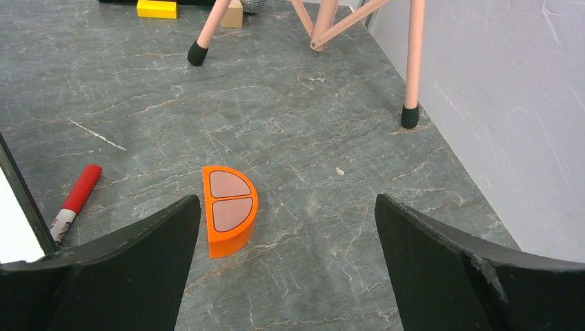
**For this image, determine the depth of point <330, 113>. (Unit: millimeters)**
Point <330, 113> is at a depth of 347 mm.

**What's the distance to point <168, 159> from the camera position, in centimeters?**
From where the picture was taken, point <168, 159> is about 26.8 cm away.

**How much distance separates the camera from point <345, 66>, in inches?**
In camera coordinates, point <345, 66> has a depth of 16.3 in.

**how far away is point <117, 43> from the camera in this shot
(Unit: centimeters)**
Point <117, 43> appears at a camera distance of 36.2 cm.

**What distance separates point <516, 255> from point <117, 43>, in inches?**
Point <516, 255> and point <117, 43> are 16.9 in apart.

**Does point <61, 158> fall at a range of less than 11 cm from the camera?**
no

